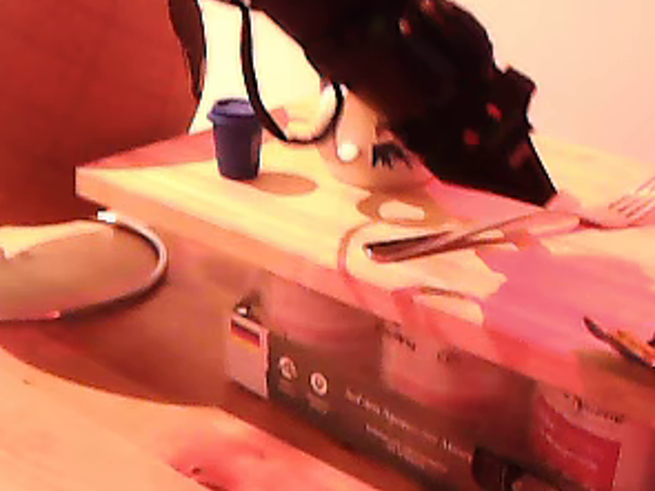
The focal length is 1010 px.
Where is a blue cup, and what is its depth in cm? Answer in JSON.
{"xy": [234, 116], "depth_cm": 60.2}
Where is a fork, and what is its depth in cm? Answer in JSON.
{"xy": [633, 205], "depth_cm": 60.1}
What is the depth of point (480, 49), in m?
0.45
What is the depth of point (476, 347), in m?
0.48
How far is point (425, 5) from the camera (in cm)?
43.5
